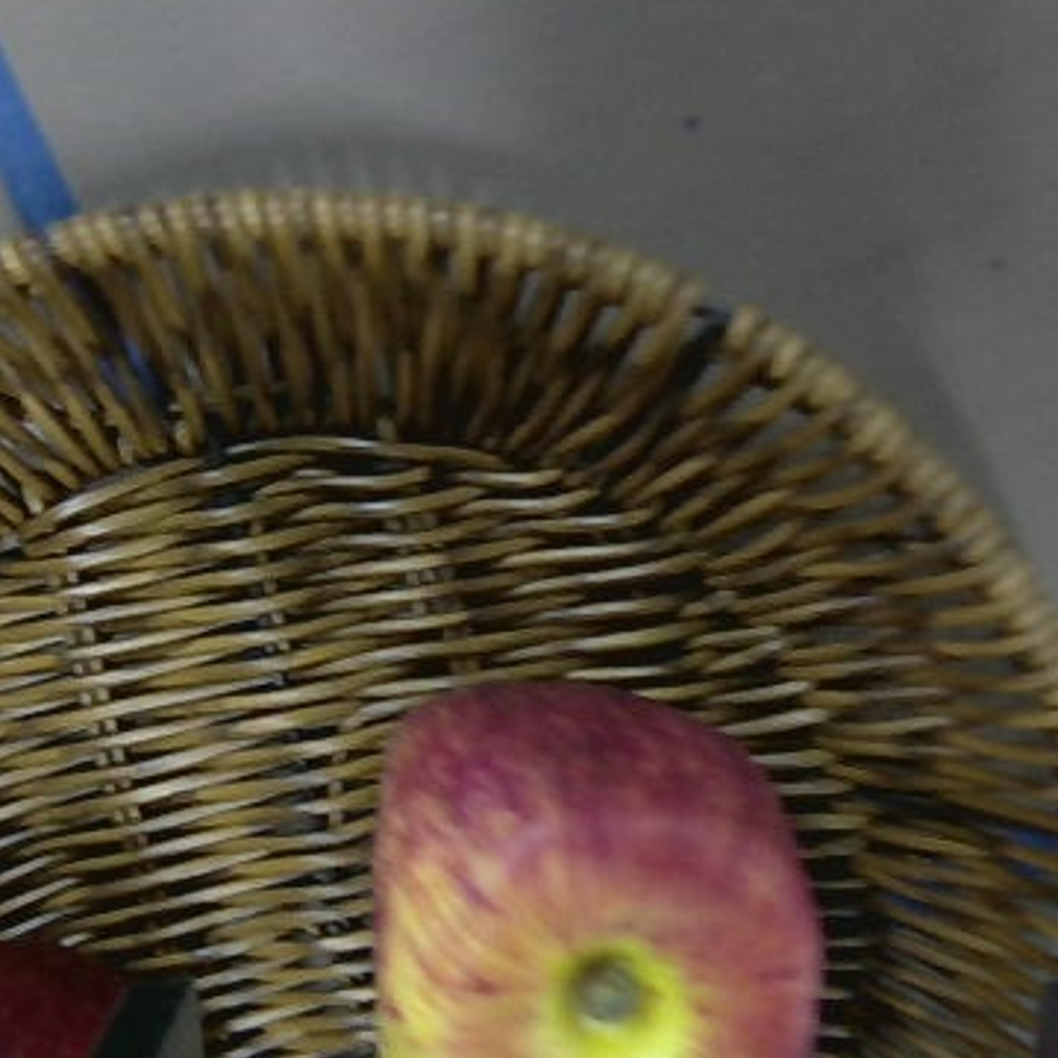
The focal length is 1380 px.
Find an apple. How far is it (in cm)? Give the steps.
Pixel: (601, 953)
Opposite edges: (377, 936), (821, 936)
Size in the image = 821 - 377 = 444 px
Real size ~ 5.9 cm
Distance = focal length * real size / size in the image = 1380 * 5.9 / 444 = 18.3 cm
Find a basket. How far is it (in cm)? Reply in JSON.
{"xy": [33, 618], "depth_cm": 23.8}
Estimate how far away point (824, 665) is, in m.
0.228
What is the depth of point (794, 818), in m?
0.239
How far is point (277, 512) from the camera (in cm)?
23.2
